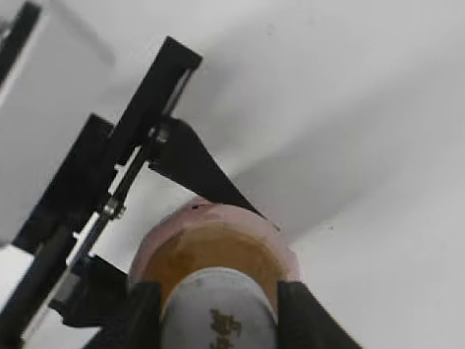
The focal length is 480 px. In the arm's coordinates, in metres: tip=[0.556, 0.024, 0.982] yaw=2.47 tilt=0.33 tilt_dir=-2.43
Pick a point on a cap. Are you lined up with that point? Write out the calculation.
Cap: at (218, 337)
Where the gripper would land: (220, 319)
Error right in the image: about -0.002 m
Error up in the image: about -0.003 m
Image right, in the arm's axes = (cos(yaw), sin(yaw)) = (cos(2.47), sin(2.47)) = (-0.783, 0.622)
Image up, in the arm's axes = (-sin(yaw), cos(yaw)) = (-0.622, -0.783)
Move = error right * image right + error up * image up = -0.002 * (-0.783, 0.622) + (-0.003) * (-0.622, -0.783) = (0.003, 0.001) m
Goal = tip + move = (0.556, 0.024) + (0.003, 0.001) = (0.559, 0.025) m
Distance to move = sqrt(0.003^2 + 0.001^2) = 0.003 m
Lined up (within 0.02 m)? 0.003 < 0.02, so yes
